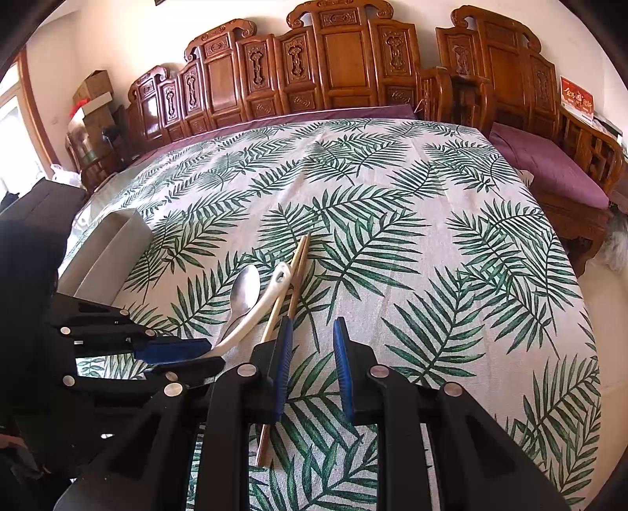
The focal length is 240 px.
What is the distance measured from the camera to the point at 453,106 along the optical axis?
44.4 cm

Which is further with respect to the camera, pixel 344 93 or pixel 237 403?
pixel 344 93

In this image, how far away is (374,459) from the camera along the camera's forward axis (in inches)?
4.26

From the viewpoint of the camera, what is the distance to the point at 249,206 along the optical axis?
30.3 centimetres

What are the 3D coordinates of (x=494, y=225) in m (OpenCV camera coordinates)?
(0.202, -0.044, 0.210)

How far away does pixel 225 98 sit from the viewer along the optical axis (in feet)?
3.569

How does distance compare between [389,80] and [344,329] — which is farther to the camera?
[389,80]

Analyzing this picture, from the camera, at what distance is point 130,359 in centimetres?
17.9

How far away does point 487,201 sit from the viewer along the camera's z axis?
238mm

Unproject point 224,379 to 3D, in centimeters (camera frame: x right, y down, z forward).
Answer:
(-2.9, 3.8, 7.0)

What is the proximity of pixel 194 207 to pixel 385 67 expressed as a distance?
107.7 centimetres

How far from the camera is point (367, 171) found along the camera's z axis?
0.312m

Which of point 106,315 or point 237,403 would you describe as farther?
point 106,315

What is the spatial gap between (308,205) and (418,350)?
0.658ft

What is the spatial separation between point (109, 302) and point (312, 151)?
390mm

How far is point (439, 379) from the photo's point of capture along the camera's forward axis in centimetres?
13.3

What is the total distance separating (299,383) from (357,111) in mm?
1072

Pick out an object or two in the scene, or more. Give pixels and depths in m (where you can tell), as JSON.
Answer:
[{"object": "leaf-print cloth", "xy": [392, 204], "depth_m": 0.257}, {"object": "window", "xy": [15, 130]}]
